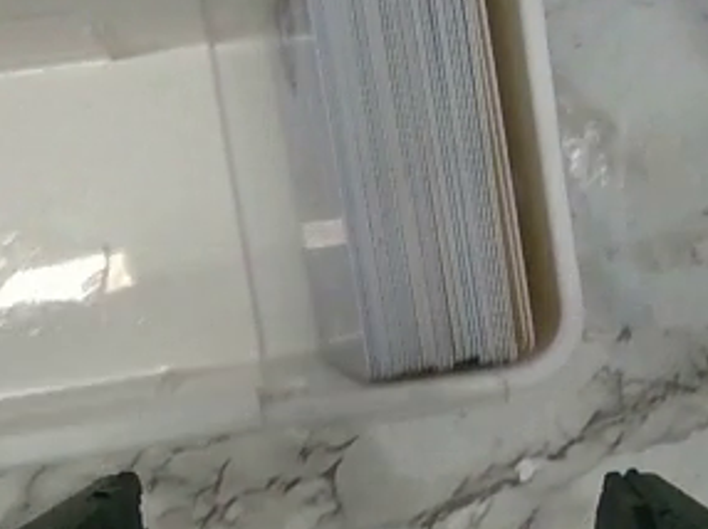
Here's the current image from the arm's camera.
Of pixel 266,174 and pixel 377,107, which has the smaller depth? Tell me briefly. Pixel 377,107, it seems.
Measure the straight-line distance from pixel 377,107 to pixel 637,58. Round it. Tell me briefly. Approximately 10cm.
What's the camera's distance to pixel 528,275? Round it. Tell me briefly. Approximately 21cm.
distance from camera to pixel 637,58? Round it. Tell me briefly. 26cm, roughly.
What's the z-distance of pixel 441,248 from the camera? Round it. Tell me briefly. Roughly 20cm.
